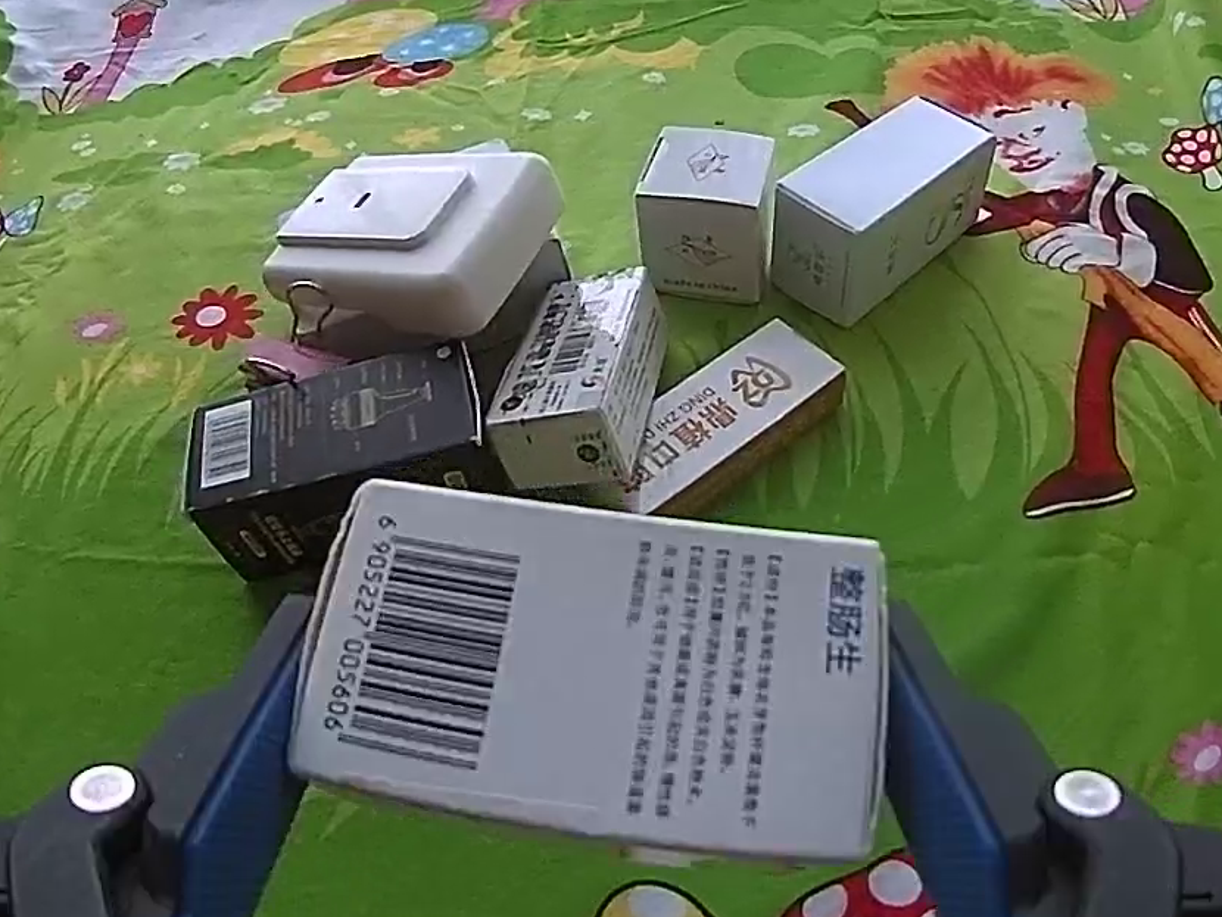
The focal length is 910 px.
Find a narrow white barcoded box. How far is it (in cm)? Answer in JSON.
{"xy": [703, 200], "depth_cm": 27.5}
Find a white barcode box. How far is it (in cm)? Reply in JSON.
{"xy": [548, 666], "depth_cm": 9.8}
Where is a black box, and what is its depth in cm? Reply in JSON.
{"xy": [277, 459], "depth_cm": 22.7}
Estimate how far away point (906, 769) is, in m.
0.089
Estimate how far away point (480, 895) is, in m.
0.187
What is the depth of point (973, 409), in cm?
26.3
